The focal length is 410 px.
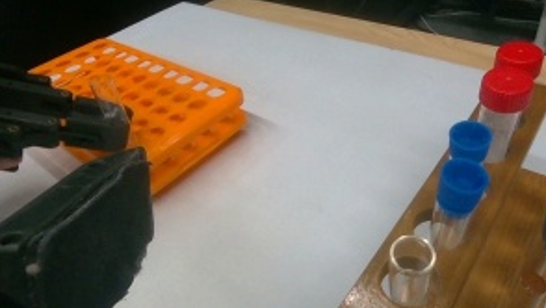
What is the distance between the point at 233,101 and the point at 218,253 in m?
0.129

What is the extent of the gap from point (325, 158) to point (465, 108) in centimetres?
14.2

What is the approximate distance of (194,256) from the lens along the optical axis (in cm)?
28.8

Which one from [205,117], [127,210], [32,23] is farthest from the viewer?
[32,23]

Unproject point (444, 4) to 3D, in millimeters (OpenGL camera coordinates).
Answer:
(871, 759, -1955)

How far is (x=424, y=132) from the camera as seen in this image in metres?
0.344

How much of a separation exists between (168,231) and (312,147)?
0.136 meters

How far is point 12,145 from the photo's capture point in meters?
0.259

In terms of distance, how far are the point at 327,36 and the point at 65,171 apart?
0.335 m

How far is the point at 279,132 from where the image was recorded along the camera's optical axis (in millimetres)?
378

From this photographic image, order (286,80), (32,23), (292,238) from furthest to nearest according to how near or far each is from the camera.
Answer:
(32,23) → (286,80) → (292,238)

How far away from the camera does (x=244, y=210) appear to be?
31.2 cm

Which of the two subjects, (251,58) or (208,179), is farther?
(251,58)

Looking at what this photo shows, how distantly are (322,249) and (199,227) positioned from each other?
9.4 centimetres

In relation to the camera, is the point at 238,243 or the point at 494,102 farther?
the point at 238,243

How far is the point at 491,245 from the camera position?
0.768 feet

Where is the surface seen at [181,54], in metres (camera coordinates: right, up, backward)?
(-0.120, 0.131, -0.536)

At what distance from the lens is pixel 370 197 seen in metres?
0.300

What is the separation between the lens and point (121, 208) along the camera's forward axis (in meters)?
0.078

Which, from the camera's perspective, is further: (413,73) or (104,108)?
(413,73)

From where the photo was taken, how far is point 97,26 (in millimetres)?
1235

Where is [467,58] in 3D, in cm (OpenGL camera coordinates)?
(23.1, 11.4, -46.0)

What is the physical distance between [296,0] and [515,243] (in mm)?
1612
